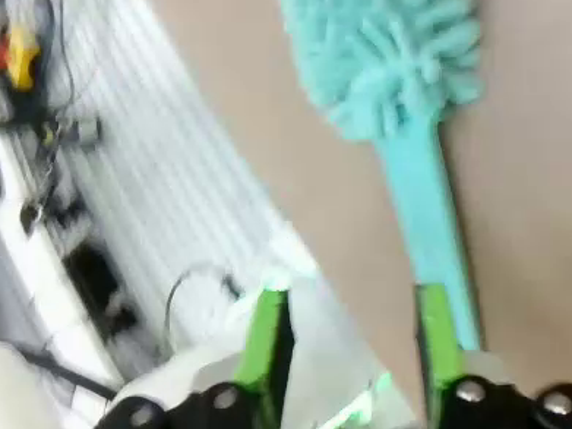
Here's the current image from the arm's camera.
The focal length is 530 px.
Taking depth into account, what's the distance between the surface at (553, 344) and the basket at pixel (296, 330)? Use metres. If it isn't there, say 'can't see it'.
can't see it
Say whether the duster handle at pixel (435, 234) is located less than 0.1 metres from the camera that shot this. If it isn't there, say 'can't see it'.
no
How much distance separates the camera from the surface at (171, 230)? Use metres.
around 0.705 metres
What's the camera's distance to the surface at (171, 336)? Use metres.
around 0.760 metres
